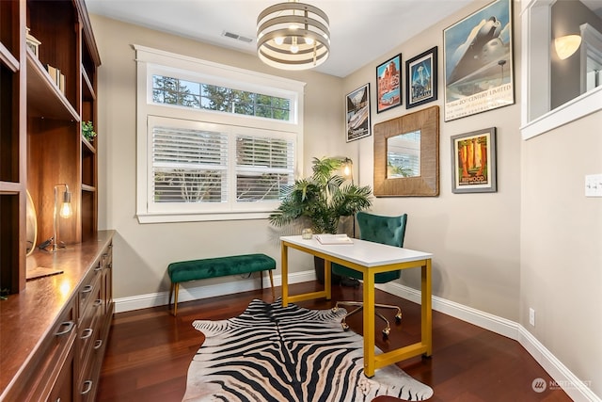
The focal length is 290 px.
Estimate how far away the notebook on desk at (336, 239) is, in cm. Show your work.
Endpoints: (316, 239), (352, 239)
Physical size ≈ 33.4 cm
Size in pixels = 352 - 316 = 36 px
Distance = focal length · physical size / size in pixels = 290 · 33.4 / 36 = 269.1 cm
